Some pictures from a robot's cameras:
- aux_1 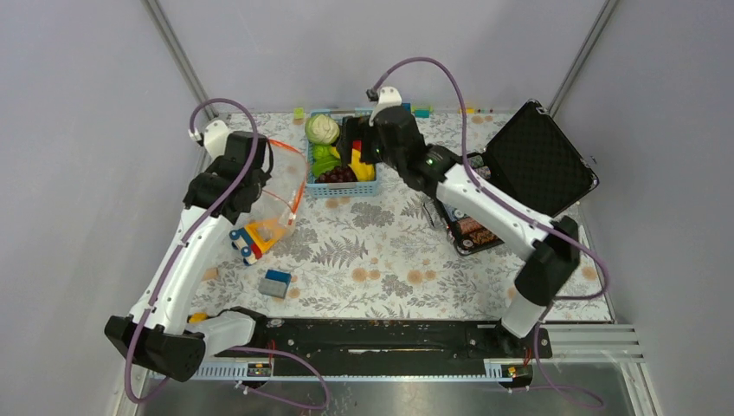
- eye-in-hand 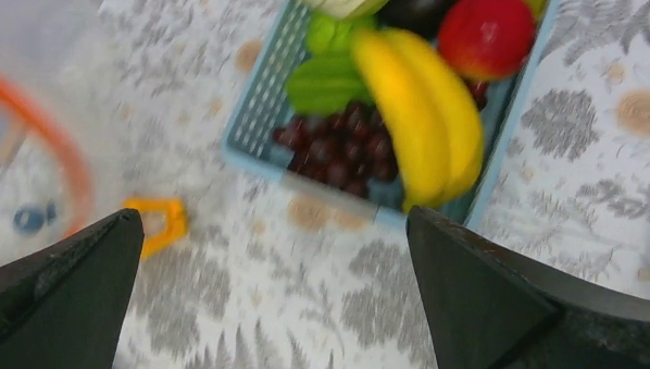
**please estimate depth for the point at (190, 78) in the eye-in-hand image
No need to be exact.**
0.51 m.

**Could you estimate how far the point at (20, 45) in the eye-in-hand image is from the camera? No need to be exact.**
0.58 m from the camera.

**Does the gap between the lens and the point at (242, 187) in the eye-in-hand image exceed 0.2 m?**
yes

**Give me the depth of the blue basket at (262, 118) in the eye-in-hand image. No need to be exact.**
Somewhere near 0.43 m.

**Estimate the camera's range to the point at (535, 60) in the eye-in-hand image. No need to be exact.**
I'd say 0.35 m.

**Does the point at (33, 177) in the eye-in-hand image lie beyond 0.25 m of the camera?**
yes

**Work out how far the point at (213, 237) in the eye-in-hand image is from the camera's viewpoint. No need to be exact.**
It's roughly 0.46 m from the lens.

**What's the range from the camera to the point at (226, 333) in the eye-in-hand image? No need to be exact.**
The point at (226, 333) in the eye-in-hand image sits about 0.44 m away.

